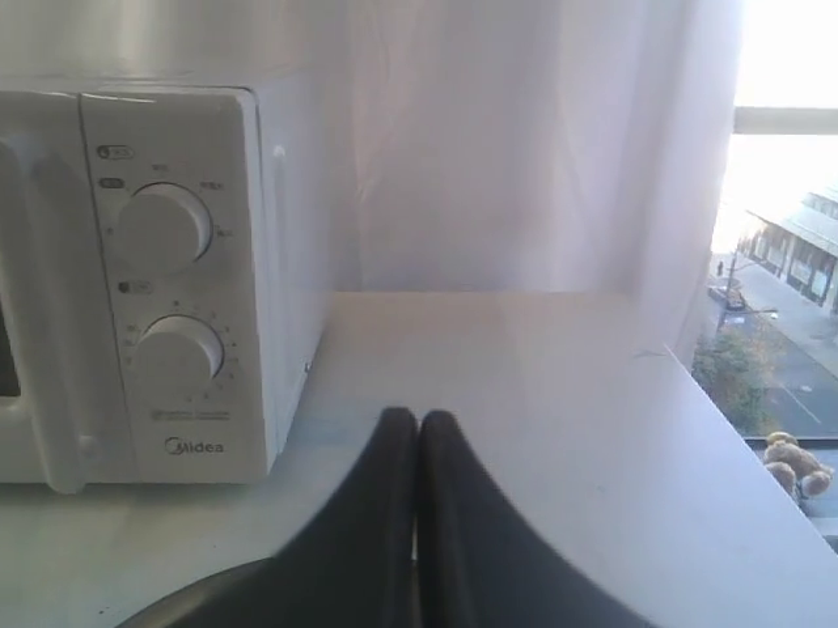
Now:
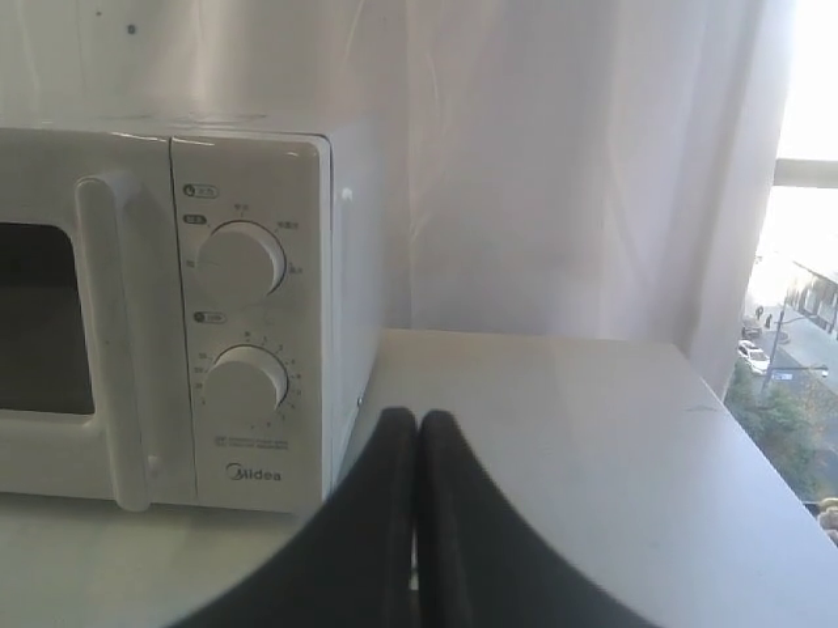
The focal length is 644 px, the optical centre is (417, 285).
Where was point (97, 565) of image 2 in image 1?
[34, 550]
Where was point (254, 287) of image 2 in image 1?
[180, 253]
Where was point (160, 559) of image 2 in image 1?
[101, 539]
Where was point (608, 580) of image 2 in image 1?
[557, 531]
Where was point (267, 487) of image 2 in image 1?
[211, 460]
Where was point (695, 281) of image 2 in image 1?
[643, 234]
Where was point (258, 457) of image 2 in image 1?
[199, 430]
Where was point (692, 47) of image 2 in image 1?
out of view
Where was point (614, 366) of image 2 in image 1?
[565, 321]
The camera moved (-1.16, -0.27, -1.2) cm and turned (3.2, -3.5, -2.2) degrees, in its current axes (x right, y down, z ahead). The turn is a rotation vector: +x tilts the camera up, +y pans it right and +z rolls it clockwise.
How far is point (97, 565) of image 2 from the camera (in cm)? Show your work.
Match in image 1: (34, 550)
Lens distortion: small
Without the rotation = (34, 550) rotated by (-3.2, 3.5, 2.2) degrees = (67, 569)
Parallax in x = 67 − 97 = -30 px
Pixels from centre = 67 − 417 = -350 px
Depth = (focal length × move right − pixels from centre × move ahead) / parallax = (644 × (-1.16) − (-350) × (-1.2)) / (-30) = (-747.04 − 420) / (-30) = -1167.04 / (-30) = 38.9 cm
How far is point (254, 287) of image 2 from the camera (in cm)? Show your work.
Match in image 1: (180, 253)
Lens distortion: small
Without the rotation = (180, 253) rotated by (-3.2, 3.5, 2.2) degrees = (225, 281)
Parallax in x = 225 − 254 = -29 px
Pixels from centre = 225 − 417 = -192 px
Depth = (focal length × move right − pixels from centre × move ahead) / parallax = (644 × (-1.16) − (-192) × (-1.2)) / (-29) = (-747.04 − 230.4) / (-29) = -977.44 / (-29) = 33.7 cm
